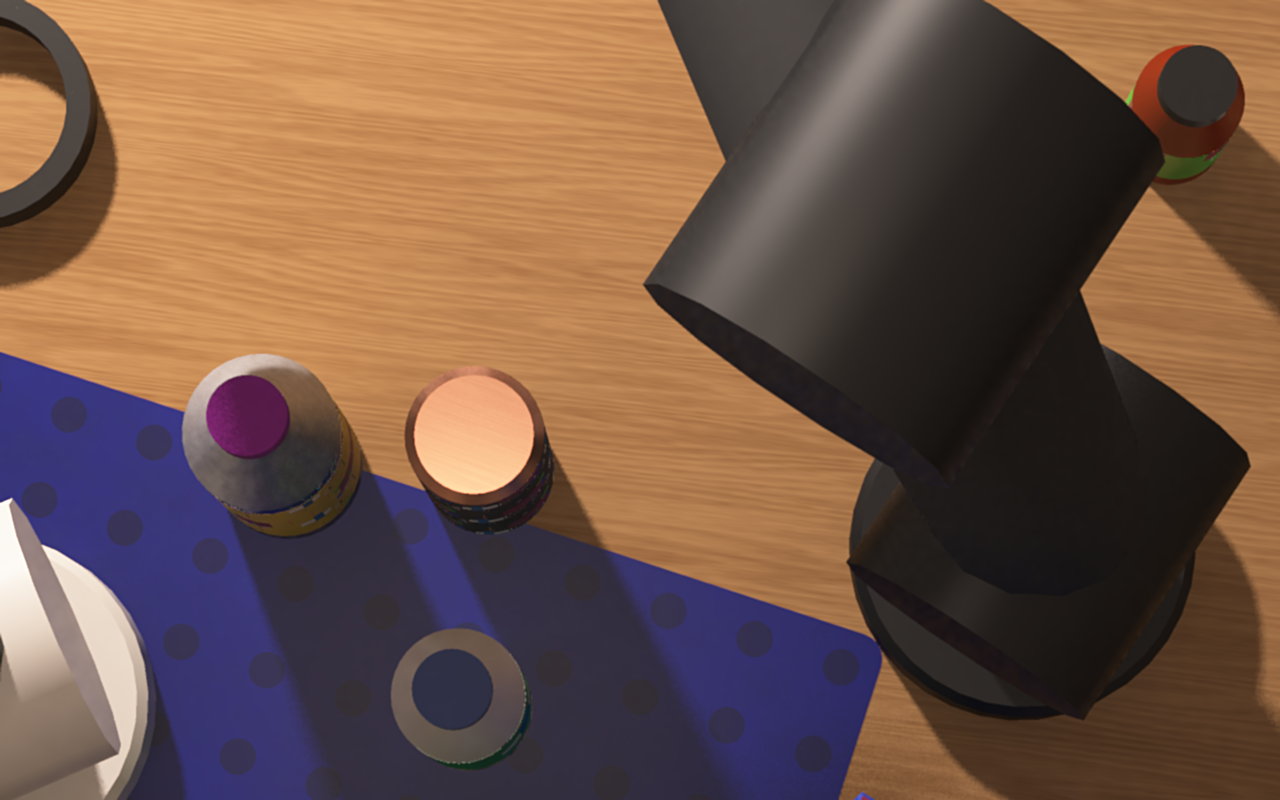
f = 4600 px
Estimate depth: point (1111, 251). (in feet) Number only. 6.2
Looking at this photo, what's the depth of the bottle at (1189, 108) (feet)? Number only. 5.8
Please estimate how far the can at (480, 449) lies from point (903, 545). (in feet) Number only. 0.6
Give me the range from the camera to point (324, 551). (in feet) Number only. 6.1
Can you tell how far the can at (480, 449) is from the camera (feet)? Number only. 5.7
